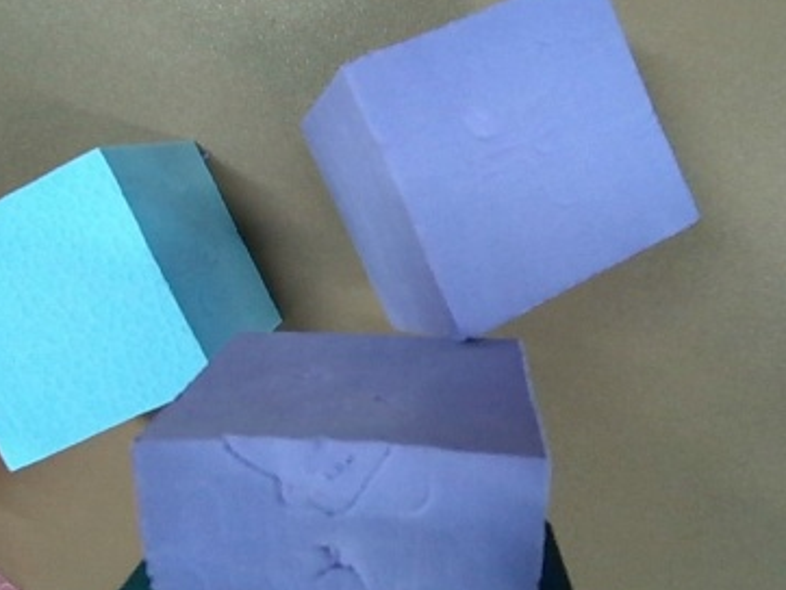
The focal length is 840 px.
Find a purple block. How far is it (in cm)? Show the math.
Pixel: (493, 152)
Edges: (441, 29), (552, 296)
Size in the image = √((552 − 441)² + (296 − 29)²) = 289 px
Physical size ≈ 5.8 cm
Depth = focal length × physical size ÷ size in the image = 840 × 5.8 ÷ 289 = 16.9 cm
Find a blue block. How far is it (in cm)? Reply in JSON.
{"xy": [87, 293], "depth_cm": 19.3}
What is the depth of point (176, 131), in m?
0.246
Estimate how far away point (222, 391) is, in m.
0.135
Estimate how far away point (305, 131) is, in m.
0.238
